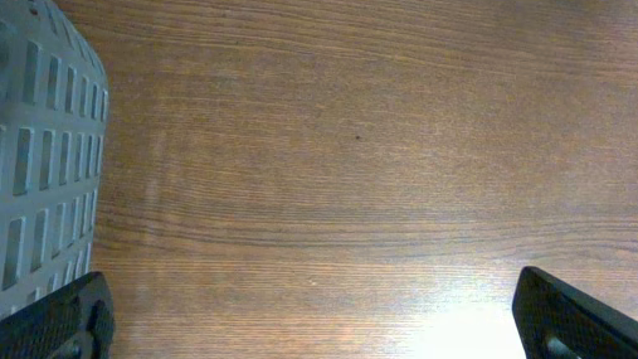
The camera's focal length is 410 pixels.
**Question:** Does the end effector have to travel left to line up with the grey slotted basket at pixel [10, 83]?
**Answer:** Yes

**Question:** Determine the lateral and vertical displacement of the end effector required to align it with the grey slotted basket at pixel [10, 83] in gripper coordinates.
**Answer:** Left 112 millimetres, then up 28 millimetres

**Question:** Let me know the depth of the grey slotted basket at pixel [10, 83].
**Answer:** Around 149 millimetres

